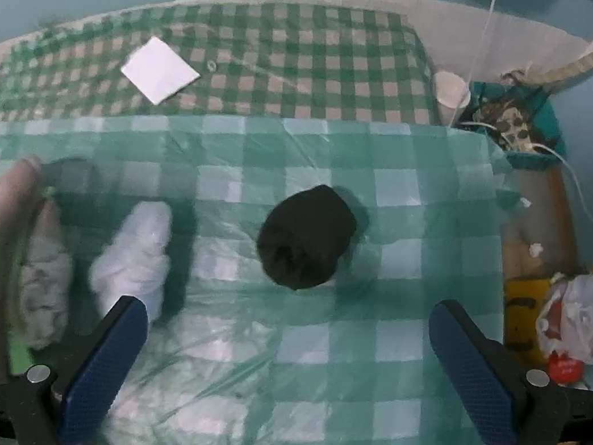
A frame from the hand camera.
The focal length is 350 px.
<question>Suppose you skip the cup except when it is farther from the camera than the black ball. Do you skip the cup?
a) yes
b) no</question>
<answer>b</answer>
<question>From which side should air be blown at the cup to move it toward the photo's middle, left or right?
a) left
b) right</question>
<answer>b</answer>
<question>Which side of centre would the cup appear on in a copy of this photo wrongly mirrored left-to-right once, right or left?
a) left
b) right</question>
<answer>a</answer>
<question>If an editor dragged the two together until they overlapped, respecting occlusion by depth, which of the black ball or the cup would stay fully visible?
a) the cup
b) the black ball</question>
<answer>b</answer>
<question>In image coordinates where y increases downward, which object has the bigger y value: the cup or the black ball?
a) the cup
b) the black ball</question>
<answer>b</answer>
